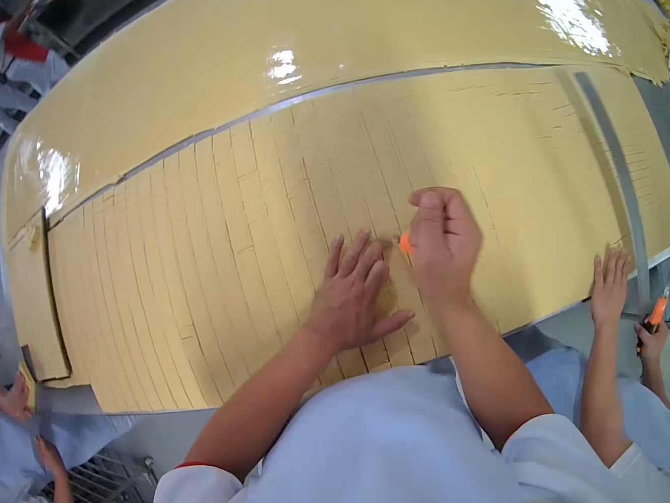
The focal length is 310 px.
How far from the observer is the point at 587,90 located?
0.384 meters

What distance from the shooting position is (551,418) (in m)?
0.258

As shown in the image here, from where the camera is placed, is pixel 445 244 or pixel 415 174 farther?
pixel 415 174

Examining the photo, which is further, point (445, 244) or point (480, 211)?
point (480, 211)

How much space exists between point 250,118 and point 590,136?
2.220ft

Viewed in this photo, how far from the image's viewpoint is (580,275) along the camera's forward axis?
449 mm

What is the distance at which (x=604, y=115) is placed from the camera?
14.84 inches

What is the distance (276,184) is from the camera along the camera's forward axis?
0.507 m

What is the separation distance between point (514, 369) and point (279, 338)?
1.157 feet

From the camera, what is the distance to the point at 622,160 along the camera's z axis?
369 mm

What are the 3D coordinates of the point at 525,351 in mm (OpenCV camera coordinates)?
(450, 241, 618)

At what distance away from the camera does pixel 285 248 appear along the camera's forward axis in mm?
498

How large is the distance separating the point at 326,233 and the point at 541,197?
0.383 meters

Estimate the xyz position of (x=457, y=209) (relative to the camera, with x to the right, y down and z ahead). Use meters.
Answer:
(0.123, -0.043, 0.297)

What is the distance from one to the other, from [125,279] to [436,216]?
1.963 feet

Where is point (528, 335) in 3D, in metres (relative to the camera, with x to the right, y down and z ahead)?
(0.470, 0.208, 0.641)

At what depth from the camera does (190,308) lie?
0.511m

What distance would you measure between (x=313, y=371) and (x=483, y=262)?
0.312 meters

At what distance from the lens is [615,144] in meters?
0.372

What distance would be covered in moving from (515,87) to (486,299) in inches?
16.29
